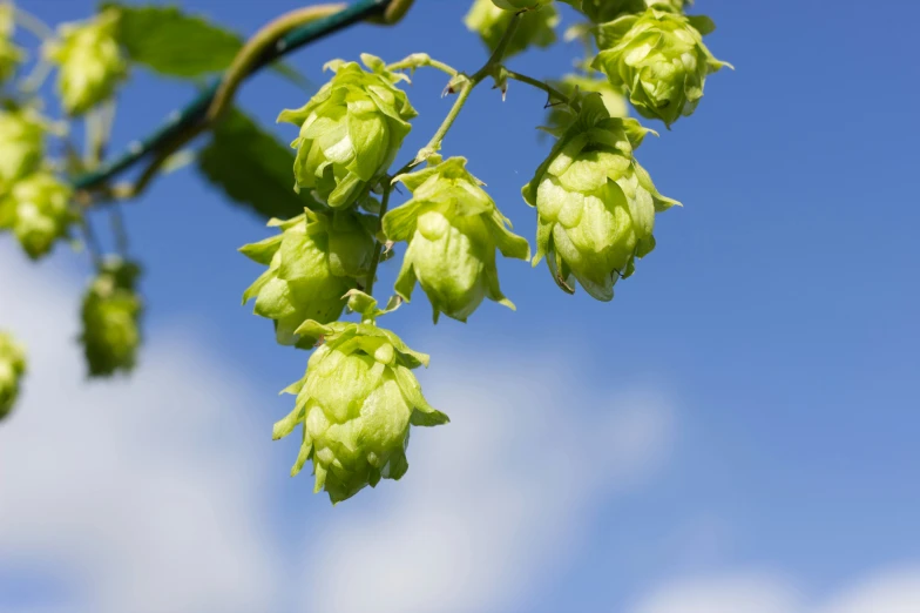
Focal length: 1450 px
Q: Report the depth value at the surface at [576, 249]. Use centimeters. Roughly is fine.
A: 23
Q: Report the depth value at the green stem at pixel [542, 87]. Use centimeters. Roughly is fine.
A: 26
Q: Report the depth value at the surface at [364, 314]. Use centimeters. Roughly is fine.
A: 25
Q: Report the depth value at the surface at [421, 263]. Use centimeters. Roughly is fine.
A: 23
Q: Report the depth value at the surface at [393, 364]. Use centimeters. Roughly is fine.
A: 25
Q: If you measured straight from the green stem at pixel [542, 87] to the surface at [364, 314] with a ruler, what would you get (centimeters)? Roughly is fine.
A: 5
